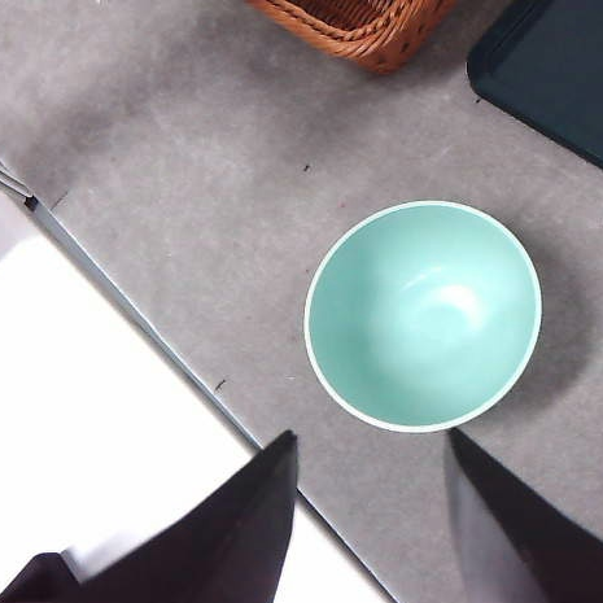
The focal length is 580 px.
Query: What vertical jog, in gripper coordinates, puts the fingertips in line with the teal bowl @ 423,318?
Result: 5.5cm down.
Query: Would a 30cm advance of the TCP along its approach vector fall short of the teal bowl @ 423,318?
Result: No.
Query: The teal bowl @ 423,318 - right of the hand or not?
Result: Yes.
